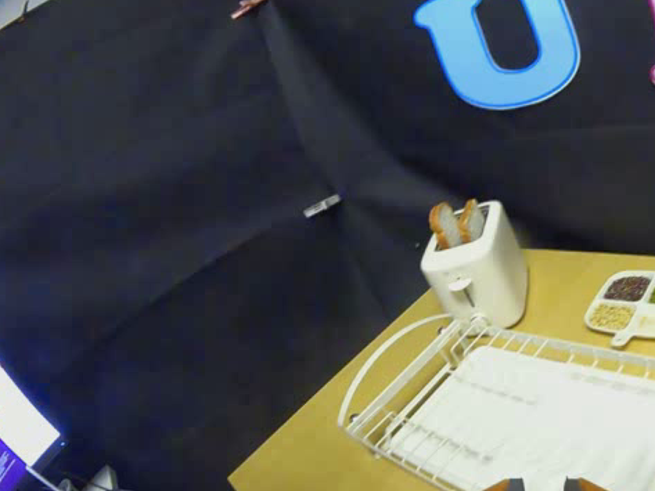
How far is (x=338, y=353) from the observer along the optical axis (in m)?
1.262

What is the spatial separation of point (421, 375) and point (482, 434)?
0.182 metres

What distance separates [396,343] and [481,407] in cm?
27.8

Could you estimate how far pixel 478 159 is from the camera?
91.0 centimetres

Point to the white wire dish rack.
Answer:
[537,415]

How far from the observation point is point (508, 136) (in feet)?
2.678

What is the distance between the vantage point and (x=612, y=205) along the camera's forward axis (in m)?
0.708

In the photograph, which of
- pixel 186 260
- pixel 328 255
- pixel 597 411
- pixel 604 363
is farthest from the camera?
pixel 328 255

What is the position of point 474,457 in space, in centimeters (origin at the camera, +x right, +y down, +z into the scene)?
(15.1, 28.3, 45.6)

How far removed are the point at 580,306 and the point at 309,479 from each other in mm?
520

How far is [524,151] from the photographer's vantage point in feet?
2.647

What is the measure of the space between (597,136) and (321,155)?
735mm

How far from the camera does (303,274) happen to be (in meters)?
1.228

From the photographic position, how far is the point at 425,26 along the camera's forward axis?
818 mm

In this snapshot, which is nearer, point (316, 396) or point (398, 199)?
point (316, 396)

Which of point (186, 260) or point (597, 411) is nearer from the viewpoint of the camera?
point (597, 411)

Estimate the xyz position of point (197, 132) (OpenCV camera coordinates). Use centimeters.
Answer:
(-36.7, -32.7, 112.0)

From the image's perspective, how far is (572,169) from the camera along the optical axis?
0.740 meters
